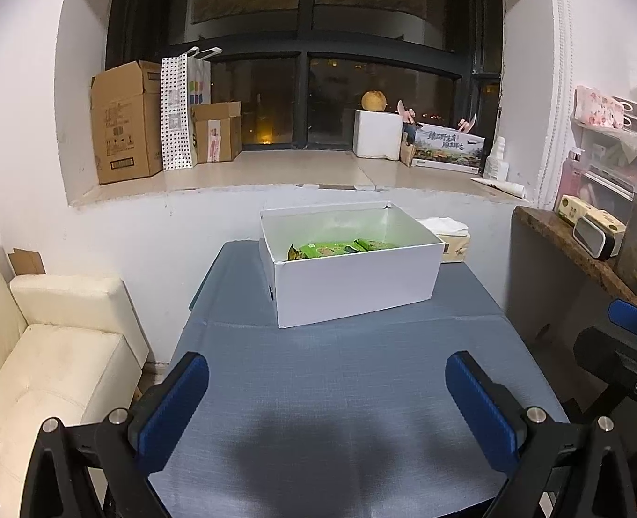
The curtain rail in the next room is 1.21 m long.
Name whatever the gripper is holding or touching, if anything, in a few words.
Nothing
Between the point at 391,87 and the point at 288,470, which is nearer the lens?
The point at 288,470
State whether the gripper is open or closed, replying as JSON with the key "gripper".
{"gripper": "open"}
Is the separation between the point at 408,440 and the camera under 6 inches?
No
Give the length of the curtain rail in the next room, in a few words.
1.21 m
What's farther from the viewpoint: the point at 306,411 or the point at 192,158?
The point at 192,158
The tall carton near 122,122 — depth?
27 inches
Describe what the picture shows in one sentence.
Two black grippers with blue pads reach over a table with a blue-grey cover, on which an open white box holds green packets, with a cream seat to the left and a windowsill of boxes and bags behind.
